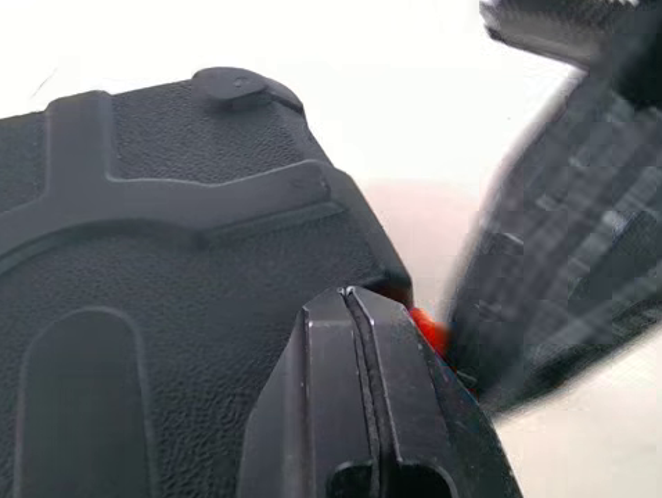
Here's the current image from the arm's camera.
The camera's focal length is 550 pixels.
**Question:** What depth would a depth sensor at the camera report for the surface at (213, 93), in cm? Just the number.
**Answer:** 16.2

**Question:** What depth would a depth sensor at the camera report for the surface at (538, 289), in cm? Just the number.
**Answer:** 7.9

**Question:** What depth would a depth sensor at the camera report for the surface at (542, 246), in cm? Just the number.
**Answer:** 8.0

**Question:** What depth would a depth sensor at the camera report for the surface at (65, 461), in cm? Just the number.
**Answer:** 8.8

**Question:** What depth would a depth sensor at the camera report for the surface at (169, 151), in cm? Just the number.
**Answer:** 15.2

**Question:** What depth would a depth sensor at the camera report for the surface at (229, 311), in cm? Just the number.
**Answer:** 11.3

**Question:** Give me the depth of the surface at (460, 283). Use cm. Just the number.
**Answer:** 8.8

**Question:** How far do you reckon the surface at (229, 311) is from the surface at (460, 283), in cm? Just the number.
**Answer:** 4.9

